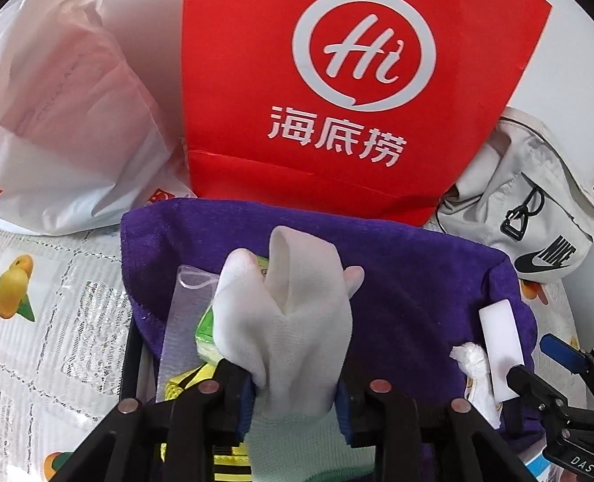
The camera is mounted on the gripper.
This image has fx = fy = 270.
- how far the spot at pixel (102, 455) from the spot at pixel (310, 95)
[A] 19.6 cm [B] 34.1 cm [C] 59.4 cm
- [A]
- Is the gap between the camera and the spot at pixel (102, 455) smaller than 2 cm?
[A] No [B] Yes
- [A]
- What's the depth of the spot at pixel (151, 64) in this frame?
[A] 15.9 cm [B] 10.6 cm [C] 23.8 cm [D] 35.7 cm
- [A]
